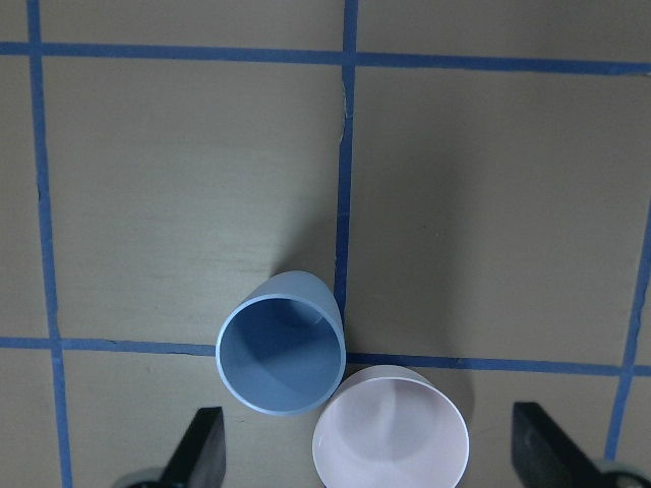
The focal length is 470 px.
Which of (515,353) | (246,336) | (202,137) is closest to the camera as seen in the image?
(246,336)

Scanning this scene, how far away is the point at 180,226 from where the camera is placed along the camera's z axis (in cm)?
37.9

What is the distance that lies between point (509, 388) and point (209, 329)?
0.26 metres

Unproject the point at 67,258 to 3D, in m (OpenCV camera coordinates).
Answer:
(-0.214, 0.011, 0.387)

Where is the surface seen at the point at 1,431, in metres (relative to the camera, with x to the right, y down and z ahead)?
(-0.294, 0.167, 0.422)

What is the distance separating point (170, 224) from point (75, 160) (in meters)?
0.09

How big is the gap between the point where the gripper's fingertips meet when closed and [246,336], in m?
0.20

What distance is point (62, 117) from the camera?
1.198 ft

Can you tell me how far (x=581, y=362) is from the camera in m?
0.39

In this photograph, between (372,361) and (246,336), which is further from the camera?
(372,361)

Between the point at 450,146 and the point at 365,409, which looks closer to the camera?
the point at 450,146

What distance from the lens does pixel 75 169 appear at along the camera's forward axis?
1.222 feet

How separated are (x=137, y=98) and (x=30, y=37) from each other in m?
0.09

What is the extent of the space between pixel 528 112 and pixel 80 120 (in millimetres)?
341

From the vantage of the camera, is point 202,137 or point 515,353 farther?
point 515,353

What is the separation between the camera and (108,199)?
14.82 inches

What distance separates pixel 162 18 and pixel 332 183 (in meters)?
0.17

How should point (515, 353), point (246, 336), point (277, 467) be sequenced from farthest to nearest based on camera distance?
1. point (277, 467)
2. point (515, 353)
3. point (246, 336)

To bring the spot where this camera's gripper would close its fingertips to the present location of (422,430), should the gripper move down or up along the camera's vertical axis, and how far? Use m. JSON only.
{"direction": "down", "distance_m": 0.099}

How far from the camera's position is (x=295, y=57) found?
35.0cm

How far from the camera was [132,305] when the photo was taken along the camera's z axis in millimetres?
393

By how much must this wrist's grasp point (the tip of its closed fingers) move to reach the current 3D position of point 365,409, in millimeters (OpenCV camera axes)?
(20, 82, 242)

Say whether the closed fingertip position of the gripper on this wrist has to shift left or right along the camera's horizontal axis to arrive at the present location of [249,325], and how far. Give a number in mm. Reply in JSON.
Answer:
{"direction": "left", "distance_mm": 71}

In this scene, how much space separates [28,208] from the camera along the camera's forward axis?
14.96 inches

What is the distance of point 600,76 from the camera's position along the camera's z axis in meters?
0.35

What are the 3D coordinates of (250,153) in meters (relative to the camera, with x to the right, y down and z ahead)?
(-0.060, -0.072, 0.365)

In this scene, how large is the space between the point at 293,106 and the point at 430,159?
0.368 ft
